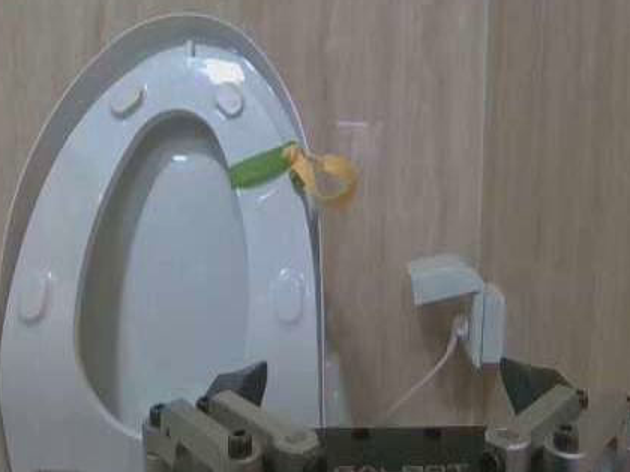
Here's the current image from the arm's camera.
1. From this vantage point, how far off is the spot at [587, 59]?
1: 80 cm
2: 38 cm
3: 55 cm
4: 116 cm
3
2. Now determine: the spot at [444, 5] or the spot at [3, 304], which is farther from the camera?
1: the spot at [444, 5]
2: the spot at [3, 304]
1
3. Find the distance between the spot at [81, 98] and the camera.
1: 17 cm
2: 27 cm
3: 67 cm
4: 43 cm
3
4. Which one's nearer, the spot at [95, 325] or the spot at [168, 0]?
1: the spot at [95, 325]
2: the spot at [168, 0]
1
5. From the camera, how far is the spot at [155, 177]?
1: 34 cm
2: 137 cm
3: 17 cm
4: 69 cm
4
